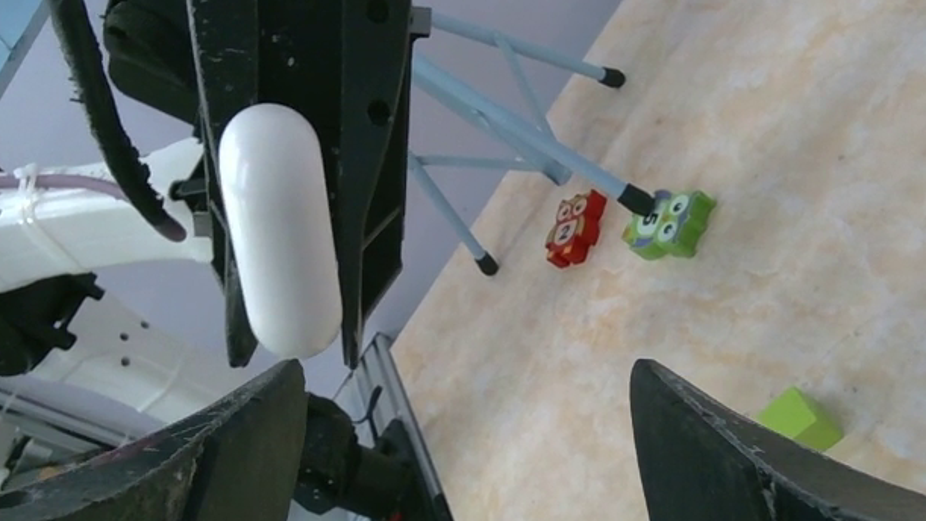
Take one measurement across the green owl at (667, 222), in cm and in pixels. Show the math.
Physical size ~ 5.5 cm
Edges: (652, 260), (680, 193)
Apparent size = sqrt((680 - 652)**2 + (260 - 193)**2) = 73 px
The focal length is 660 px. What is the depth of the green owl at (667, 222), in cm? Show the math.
Distance = focal length * physical size / apparent size = 660 * 5.5 / 73 = 49.7 cm
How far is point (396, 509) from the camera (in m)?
0.631
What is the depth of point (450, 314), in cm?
77.4
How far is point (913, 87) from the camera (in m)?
0.398
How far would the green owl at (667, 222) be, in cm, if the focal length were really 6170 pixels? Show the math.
Distance = focal length * physical size / apparent size = 6170 * 5.5 / 73 = 464.9 cm
